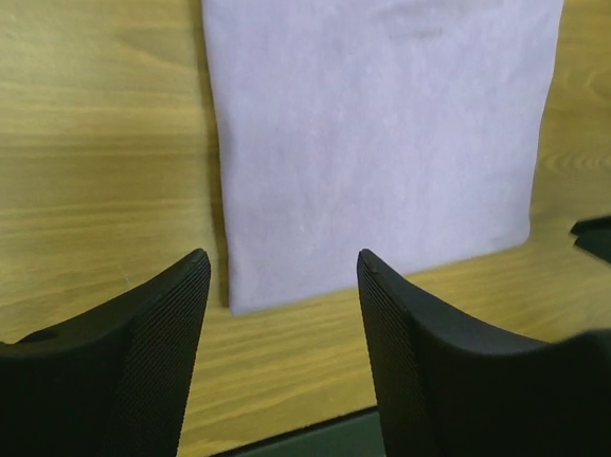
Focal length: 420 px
> how much left or right till im lined up with the lavender cloth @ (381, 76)
a: 5.9 centimeters to the right
b: 5.9 centimeters to the left
a
> What advance is still needed to bring the fingertips level with the lavender cloth?
a: 55.5 centimeters
b: 28.8 centimeters
c: 7.8 centimeters
d: 15.0 centimeters
d
